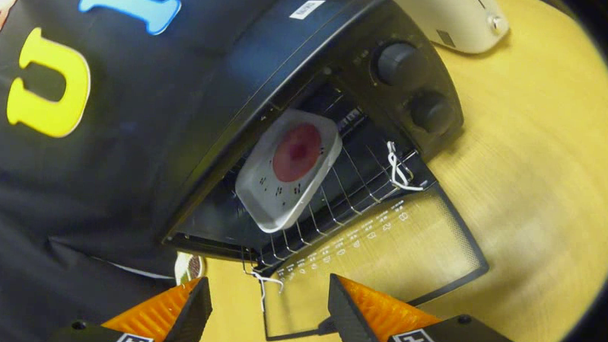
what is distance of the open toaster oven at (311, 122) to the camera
About 30.1 centimeters from the camera.
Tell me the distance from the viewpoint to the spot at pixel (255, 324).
30.8 centimeters.
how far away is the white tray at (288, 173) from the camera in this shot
Looks like 29.9 centimeters.
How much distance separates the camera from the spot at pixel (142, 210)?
Its depth is about 63.0 centimeters.
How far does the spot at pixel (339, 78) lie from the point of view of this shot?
It's 15.2 centimeters away.
